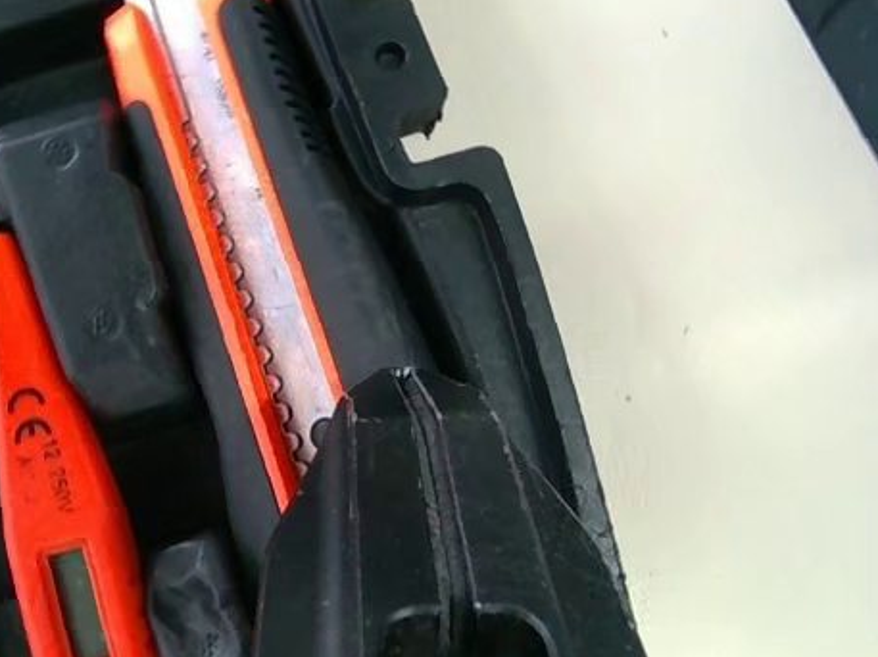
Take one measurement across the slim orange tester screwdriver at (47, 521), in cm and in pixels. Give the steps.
Real span: about 1.6 cm
Endpoints: (4, 532), (121, 504)
Apparent span = sqrt((121 - 4)^2 + (532 - 504)^2) = 120 px
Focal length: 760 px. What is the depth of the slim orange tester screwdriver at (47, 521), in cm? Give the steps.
Depth = focal length * real span / apparent span = 760 * 1.6 / 120 = 10.1 cm
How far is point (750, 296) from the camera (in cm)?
13.0
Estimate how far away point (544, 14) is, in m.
0.14
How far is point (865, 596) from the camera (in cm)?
12.1
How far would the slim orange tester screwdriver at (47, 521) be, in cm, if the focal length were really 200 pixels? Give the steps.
Depth = focal length * real span / apparent span = 200 * 1.6 / 120 = 2.7 cm
